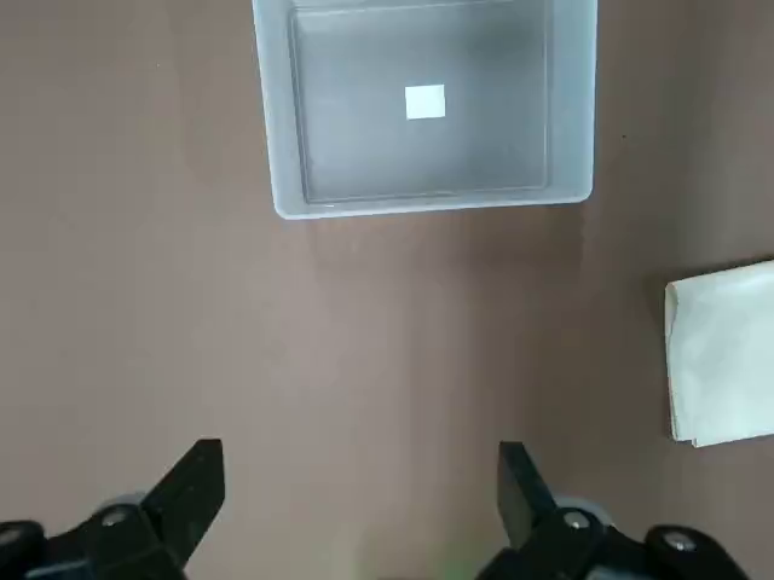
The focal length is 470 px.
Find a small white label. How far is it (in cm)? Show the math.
Location: (426, 102)
Endpoints: (405, 103), (444, 101)
Size in pixels = √((444 - 405)² + (103 - 101)²) = 39 px
Actual size ≈ 4.5 cm
Distance from the camera = focal length · actual size / size in pixels = 470 · 4.5 / 39 = 54.2 cm
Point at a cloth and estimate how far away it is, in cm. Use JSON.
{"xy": [718, 313], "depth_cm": 57.7}
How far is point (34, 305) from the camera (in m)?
0.601
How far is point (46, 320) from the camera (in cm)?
60.5
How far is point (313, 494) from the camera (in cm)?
64.9
